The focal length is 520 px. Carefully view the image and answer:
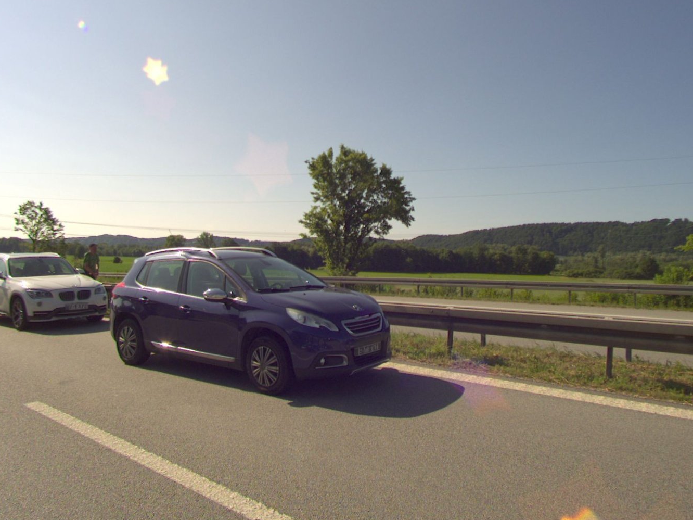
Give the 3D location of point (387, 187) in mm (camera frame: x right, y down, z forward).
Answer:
(2377, -4181, 31019)

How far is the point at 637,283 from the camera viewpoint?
698 inches

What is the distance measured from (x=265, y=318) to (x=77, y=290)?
22.2ft

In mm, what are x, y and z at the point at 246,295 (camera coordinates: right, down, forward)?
(-1088, 372, 5566)

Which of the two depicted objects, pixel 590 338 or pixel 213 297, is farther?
pixel 590 338

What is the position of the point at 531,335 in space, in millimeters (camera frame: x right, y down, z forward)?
(2202, 872, 6438)

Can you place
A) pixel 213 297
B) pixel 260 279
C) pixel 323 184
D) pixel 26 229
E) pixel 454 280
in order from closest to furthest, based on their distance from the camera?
pixel 213 297, pixel 260 279, pixel 454 280, pixel 323 184, pixel 26 229

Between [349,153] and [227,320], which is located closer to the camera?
[227,320]

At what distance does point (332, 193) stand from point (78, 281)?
21.4 metres

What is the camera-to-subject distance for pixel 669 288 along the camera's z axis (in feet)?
56.4

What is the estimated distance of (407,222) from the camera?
3043 centimetres

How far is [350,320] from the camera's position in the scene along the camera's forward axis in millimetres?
5464

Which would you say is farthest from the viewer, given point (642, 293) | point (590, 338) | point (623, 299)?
point (623, 299)

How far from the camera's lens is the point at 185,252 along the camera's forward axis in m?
6.56

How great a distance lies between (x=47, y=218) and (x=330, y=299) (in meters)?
67.2

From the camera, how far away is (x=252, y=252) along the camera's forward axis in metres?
6.96

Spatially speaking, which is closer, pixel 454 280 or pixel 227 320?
pixel 227 320

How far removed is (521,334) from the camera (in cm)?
653

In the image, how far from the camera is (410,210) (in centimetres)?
3131

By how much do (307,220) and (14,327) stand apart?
20.2m

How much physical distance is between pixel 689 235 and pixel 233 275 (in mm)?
20683

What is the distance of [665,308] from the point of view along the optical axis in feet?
56.7

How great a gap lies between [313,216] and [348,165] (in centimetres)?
358
